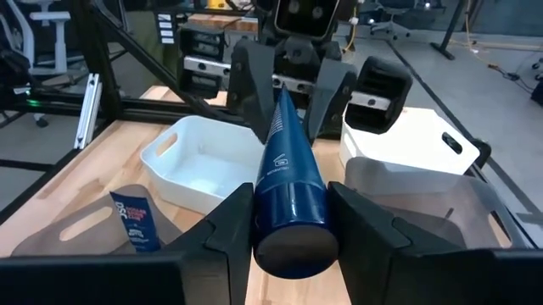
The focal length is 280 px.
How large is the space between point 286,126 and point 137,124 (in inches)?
22.01

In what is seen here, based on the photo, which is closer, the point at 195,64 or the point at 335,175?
the point at 195,64

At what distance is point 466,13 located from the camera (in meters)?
3.944

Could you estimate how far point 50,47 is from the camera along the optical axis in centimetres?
173.7

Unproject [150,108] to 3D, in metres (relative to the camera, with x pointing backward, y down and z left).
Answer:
(-0.630, -0.096, 0.273)

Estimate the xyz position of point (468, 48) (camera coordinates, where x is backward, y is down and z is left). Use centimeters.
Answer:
(-405.9, -150.8, -295.8)

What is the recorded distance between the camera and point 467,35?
13.506ft

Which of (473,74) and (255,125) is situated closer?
(255,125)

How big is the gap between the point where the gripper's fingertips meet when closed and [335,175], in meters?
0.401

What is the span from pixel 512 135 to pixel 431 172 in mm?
2560

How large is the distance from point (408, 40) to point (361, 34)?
33.00 inches

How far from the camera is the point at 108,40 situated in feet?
1.702

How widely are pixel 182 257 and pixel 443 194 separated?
0.473 meters

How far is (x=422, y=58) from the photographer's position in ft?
12.173

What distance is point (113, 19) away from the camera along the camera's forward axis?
0.497 meters

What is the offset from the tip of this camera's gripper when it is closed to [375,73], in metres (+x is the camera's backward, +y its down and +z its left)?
(-0.104, -0.078, -0.071)

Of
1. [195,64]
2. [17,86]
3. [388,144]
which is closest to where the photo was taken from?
[195,64]

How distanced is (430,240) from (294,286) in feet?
0.995

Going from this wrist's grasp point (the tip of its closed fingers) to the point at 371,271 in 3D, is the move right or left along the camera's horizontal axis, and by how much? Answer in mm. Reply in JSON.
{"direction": "right", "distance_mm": 17}

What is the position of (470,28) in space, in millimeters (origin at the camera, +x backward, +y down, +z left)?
(-4067, -1815, -2989)

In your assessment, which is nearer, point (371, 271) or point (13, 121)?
point (371, 271)

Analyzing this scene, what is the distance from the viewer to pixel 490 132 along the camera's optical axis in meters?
2.264

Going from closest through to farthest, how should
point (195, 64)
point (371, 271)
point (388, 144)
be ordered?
1. point (371, 271)
2. point (195, 64)
3. point (388, 144)

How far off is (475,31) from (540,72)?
4.237ft

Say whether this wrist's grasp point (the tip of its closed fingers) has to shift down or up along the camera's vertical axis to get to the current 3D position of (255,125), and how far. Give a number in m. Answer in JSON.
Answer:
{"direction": "up", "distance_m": 0.034}

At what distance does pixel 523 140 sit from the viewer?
219.8 centimetres

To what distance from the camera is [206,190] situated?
45.3 cm
